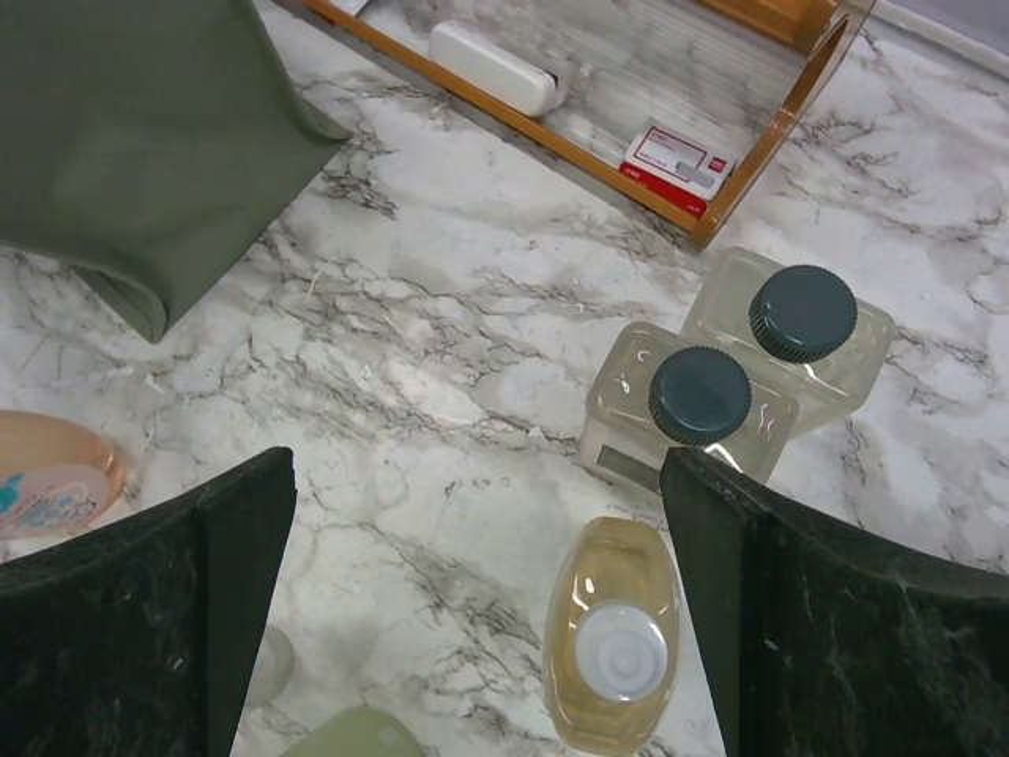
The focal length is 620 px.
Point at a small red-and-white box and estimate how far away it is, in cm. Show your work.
Pixel: (681, 169)
Endpoints: (634, 140), (717, 189)
Size in the image = sqrt((717 - 634)^2 + (189 - 140)^2) = 96 px
Real size ≈ 6.6 cm
Distance = focal length * real size / size in the image = 620 * 6.6 / 96 = 42.6 cm
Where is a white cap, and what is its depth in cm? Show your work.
Pixel: (621, 653)
Endpoints: (576, 651), (667, 651)
Size in the image = 667 - 576 = 91 px
Real size ≈ 2.9 cm
Distance = focal length * real size / size in the image = 620 * 2.9 / 91 = 19.8 cm
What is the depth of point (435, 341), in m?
0.427
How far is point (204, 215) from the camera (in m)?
0.422
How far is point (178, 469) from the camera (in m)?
0.421
